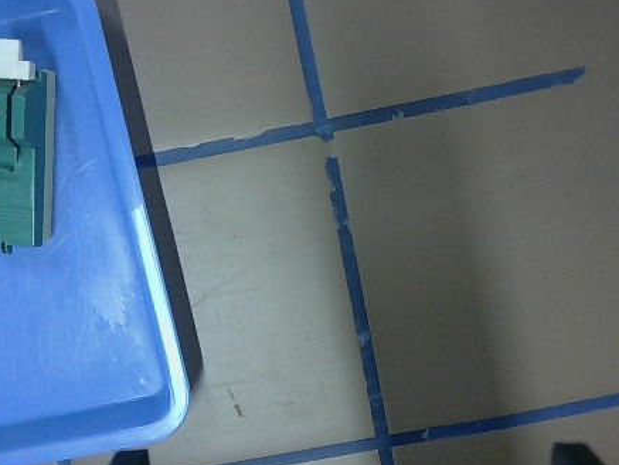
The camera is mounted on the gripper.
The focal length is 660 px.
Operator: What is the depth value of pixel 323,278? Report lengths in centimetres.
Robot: 47.8 centimetres.
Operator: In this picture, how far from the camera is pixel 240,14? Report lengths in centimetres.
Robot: 45.0 centimetres.
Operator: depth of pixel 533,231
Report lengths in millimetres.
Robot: 475 millimetres.
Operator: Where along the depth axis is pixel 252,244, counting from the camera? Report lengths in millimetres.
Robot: 473 millimetres.
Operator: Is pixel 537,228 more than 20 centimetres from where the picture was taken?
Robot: Yes.
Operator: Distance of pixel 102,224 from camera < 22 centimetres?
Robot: No.
